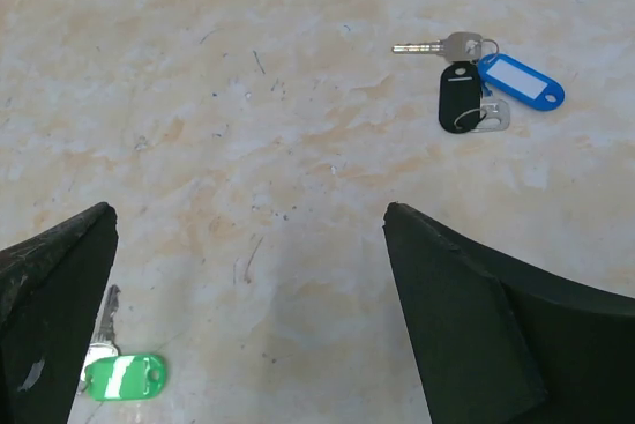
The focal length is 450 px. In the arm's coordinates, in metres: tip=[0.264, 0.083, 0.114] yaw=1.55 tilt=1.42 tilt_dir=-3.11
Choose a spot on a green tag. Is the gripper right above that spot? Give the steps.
Green tag: at (131, 377)
Spot straight below the gripper: (318, 290)
Error right in the image ≈ -0.103 m
Error up in the image ≈ -0.040 m
Image right, in the arm's axes = (cos(yaw), sin(yaw)) = (cos(1.55), sin(1.55)) = (0.021, 1.000)
Image up, in the arm's axes = (-sin(yaw), cos(yaw)) = (-1.000, 0.021)
Move = error right × image right + error up × image up = -0.103 × (0.021, 1.000) + (-0.040) × (-1.000, 0.021) = (0.038, -0.104) m
New position = tip + move = (0.264, 0.083) + (0.038, -0.104) = (0.302, -0.021) m
Distance to move = √(0.038² + (-0.104)²) = 0.111 m
Lined up (within 0.02 m)? 0.111 ≥ 0.02, so no
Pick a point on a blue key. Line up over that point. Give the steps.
Blue key: at (500, 71)
Spot straight below the gripper: (318, 290)
Error right in the image ≈ 0.115 m
Error up in the image ≈ 0.112 m
Image right, in the arm's axes = (cos(yaw), sin(yaw)) = (cos(1.55), sin(1.55)) = (0.021, 1.000)
Image up, in the arm's axes = (-sin(yaw), cos(yaw)) = (-1.000, 0.021)
Move = error right × image right + error up × image up = 0.115 × (0.021, 1.000) + 0.112 × (-1.000, 0.021) = (-0.110, 0.117) m
New position = tip + move = (0.264, 0.083) + (-0.110, 0.117) = (0.154, 0.200) m
Distance to move = √((-0.110)² + 0.117²) = 0.161 m
Lined up to begin with (within 0.02 m)? 0.161 ≥ 0.02, so no
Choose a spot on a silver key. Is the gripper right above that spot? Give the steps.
Silver key: at (462, 47)
Spot straight below the gripper: (318, 290)
Error right in the image ≈ 0.099 m
Error up in the image ≈ 0.138 m
Image right, in the arm's axes = (cos(yaw), sin(yaw)) = (cos(1.55), sin(1.55)) = (0.021, 1.000)
Image up, in the arm's axes = (-sin(yaw), cos(yaw)) = (-1.000, 0.021)
Move = error right × image right + error up × image up = 0.099 × (0.021, 1.000) + 0.138 × (-1.000, 0.021) = (-0.136, 0.102) m
New position = tip + move = (0.264, 0.083) + (-0.136, 0.102) = (0.128, 0.185) m
Distance to move = √((-0.136)² + 0.102²) = 0.170 m
Lined up (within 0.02 m)? 0.170 ≥ 0.02, so no
